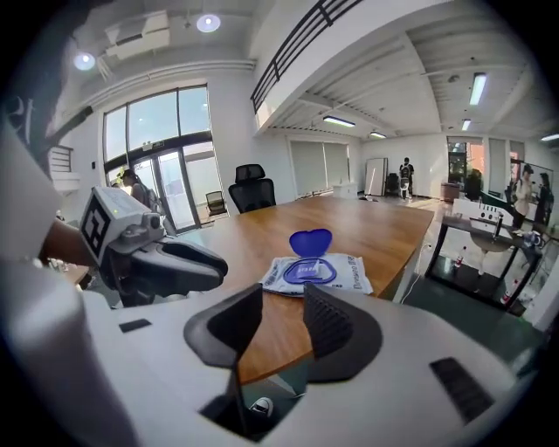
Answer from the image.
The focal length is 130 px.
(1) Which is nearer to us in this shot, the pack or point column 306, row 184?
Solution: Should be the pack.
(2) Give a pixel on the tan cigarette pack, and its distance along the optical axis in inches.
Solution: There isn't a tan cigarette pack in this view.
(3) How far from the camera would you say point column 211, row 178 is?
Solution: Looks like 141.9 inches.
